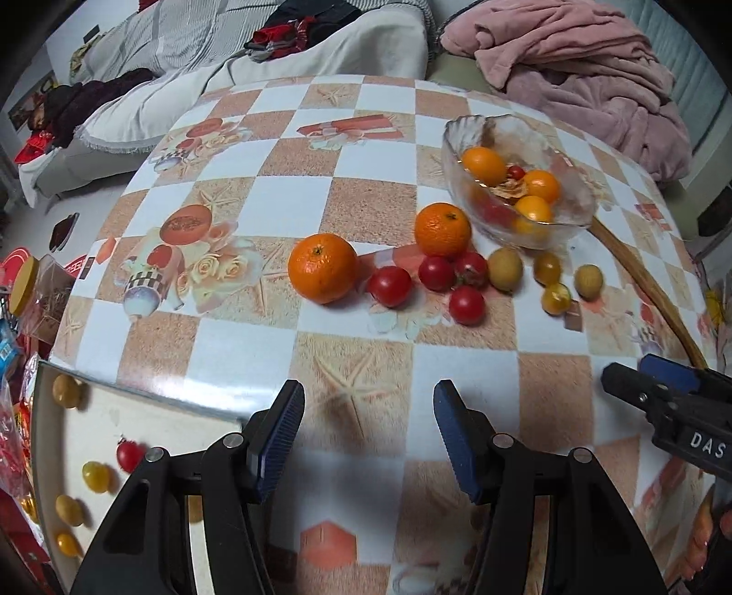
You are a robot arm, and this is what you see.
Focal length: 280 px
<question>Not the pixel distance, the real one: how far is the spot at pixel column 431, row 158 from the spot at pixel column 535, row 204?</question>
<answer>105 millimetres</answer>
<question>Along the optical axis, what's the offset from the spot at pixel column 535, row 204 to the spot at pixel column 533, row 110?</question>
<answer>112 millimetres</answer>
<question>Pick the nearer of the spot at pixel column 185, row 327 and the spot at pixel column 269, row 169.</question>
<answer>the spot at pixel column 185, row 327</answer>
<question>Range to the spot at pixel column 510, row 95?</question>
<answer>397 millimetres</answer>
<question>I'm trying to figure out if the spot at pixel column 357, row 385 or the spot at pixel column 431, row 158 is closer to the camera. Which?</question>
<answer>the spot at pixel column 357, row 385</answer>
